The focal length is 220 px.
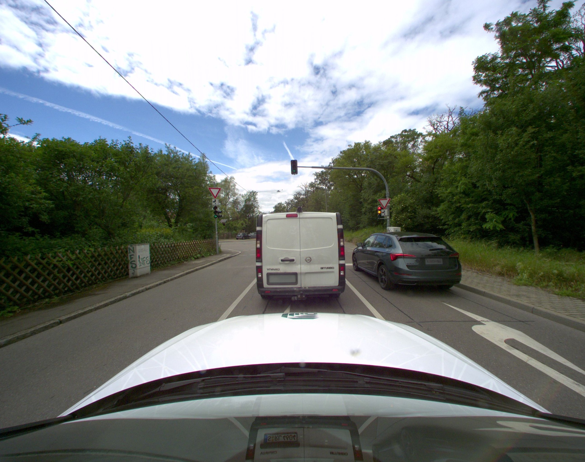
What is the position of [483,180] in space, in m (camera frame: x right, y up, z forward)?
(9.72, 2.51, 11.40)

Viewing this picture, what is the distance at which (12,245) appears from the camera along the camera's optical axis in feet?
16.8

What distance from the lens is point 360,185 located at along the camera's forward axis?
3212 centimetres

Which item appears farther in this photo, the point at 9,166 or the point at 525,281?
the point at 525,281

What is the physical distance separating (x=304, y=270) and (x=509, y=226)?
12233mm

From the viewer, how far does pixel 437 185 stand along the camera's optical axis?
56.8 ft

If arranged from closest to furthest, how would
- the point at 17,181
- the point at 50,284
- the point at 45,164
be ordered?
the point at 17,181, the point at 50,284, the point at 45,164

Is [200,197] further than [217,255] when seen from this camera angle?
Yes

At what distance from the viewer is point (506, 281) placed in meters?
5.57

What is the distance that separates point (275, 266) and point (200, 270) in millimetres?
6311

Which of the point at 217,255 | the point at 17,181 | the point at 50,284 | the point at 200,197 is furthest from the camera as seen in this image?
the point at 200,197

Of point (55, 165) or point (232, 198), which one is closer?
point (55, 165)

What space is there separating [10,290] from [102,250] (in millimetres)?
2294

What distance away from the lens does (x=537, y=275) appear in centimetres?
525

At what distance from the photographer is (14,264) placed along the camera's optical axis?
474 cm

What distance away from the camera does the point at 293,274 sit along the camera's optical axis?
4.31 m

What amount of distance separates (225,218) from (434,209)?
164ft

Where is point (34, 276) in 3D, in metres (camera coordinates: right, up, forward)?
(-5.79, -1.01, 4.83)

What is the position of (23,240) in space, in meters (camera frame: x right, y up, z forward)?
(-6.94, -0.28, 5.56)

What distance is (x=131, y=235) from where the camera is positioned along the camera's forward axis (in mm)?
9887

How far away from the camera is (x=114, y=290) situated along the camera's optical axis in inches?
234

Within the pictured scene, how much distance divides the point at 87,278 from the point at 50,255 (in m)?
1.02

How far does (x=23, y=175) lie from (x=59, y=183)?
1.40m
